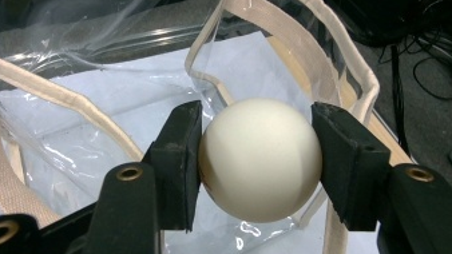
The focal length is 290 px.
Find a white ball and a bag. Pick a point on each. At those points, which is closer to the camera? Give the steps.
White ball: pixel (260, 159), depth ≈ 8.4 cm
Bag: pixel (84, 82), depth ≈ 36.1 cm
Depths: 8.4 < 36.1
Closer: white ball
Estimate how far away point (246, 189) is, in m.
0.083
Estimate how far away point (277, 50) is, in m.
0.447
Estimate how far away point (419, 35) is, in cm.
155.3
